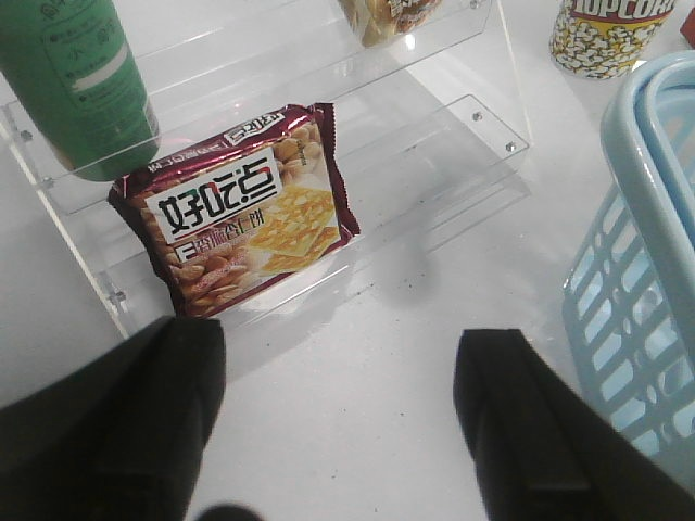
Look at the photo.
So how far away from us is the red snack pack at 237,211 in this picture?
34 cm
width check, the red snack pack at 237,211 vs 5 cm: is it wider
yes
